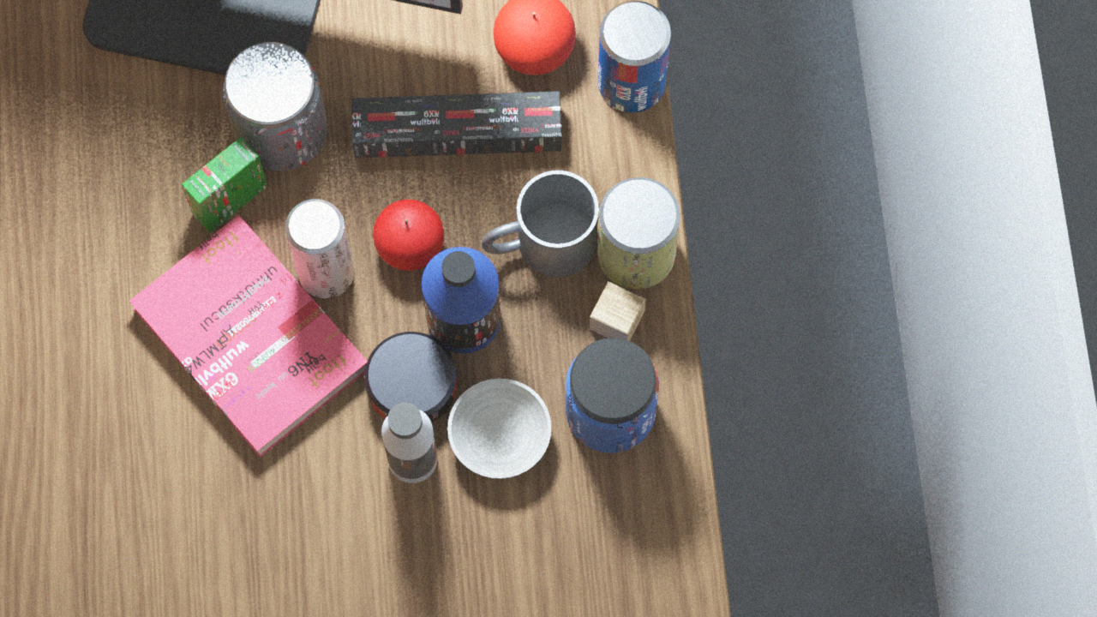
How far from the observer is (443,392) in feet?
7.93

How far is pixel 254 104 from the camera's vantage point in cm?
241.9

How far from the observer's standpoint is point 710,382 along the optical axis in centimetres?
318.6

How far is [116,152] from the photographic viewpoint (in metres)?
2.53

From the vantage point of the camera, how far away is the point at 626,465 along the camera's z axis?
2432 millimetres

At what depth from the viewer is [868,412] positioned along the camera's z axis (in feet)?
10.41

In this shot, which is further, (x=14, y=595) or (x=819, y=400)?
(x=819, y=400)

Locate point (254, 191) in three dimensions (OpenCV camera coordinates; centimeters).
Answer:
(-27.9, -11.1, 250.4)

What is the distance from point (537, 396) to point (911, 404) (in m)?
0.86

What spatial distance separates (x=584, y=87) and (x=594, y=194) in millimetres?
166

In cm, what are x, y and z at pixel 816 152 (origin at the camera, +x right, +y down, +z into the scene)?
(33.4, -19.5, 327.9)

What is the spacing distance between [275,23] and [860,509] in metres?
1.00

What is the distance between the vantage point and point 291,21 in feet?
8.40

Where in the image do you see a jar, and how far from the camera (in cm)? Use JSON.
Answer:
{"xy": [276, 104], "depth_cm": 241.9}

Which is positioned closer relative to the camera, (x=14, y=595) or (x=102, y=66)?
(x=14, y=595)

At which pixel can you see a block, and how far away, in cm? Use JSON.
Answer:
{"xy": [617, 313], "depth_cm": 243.7}

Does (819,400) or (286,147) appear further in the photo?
(819,400)

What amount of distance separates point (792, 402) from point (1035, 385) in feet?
2.48

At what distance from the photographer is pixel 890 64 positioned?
121.89 inches
